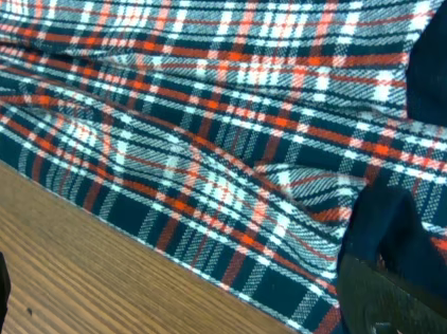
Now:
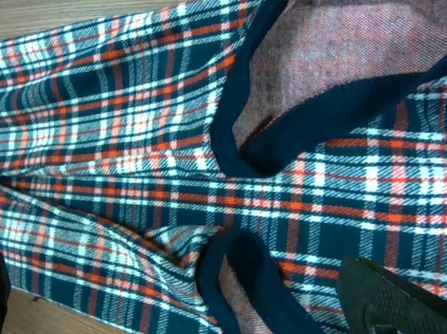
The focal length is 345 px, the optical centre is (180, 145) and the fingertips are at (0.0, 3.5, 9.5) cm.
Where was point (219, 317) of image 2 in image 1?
[339, 289]
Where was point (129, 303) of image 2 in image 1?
[215, 247]
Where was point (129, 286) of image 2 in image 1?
[221, 227]
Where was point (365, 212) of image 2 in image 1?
out of view
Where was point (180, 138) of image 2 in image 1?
[354, 54]
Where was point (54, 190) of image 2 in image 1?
[131, 87]
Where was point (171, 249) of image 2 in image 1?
[290, 194]
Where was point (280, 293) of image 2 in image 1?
[439, 276]
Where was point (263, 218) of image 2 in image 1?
[422, 180]
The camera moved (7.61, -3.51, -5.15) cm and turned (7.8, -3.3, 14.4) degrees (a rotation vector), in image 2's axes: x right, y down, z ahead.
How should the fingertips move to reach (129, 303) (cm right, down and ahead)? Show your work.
Same point in image 1: (215, 247)
Lens distortion: small
Corrected for the turn = (215, 247) rotated by (-7.8, 3.3, -14.4) degrees = (269, 286)
Disparity in x = 269 - 129 = 140 px
Pixels from centre = 269 - 180 = 89 px
Depth = (focal length * move right - pixels from centre * move ahead) / disparity = (345 * 7.61 - 89 * (-5.15)) / 140 = (2625.45 - (-458.35)) / 140 = 3083.8 / 140 = 22.0 cm
Right of the camera: about -3.3 cm
Down from the camera: about 10.3 cm
Offset = (right, down, depth) - fingertips = (-3.3, 10.3, 22.0) - (0.0, 3.5, 9.5) = (-3.3, 6.8, 12.5) cm
If I closed now, would that point be between the fingertips? no
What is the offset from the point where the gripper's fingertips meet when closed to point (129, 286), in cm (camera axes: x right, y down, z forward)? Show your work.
Same point in image 1: (221, 227)
Lens distortion: small
Corrected for the turn = (221, 227) rotated by (-7.8, 3.3, -14.4) degrees = (269, 263)
Disparity in x = 269 - 129 = 140 px
Pixels from centre = 269 - 180 = 89 px
Depth = (focal length * move right - pixels from centre * move ahead) / disparity = (345 * 7.61 - 89 * (-5.15)) / 140 = (2625.45 - (-458.35)) / 140 = 3083.8 / 140 = 22.0 cm
Right of the camera: about -3.3 cm
Down from the camera: about 9.2 cm
Offset = (right, down, depth) - fingertips = (-3.3, 9.2, 22.0) - (0.0, 3.5, 9.5) = (-3.3, 5.7, 12.5) cm
If I closed now, would that point be between the fingertips? no
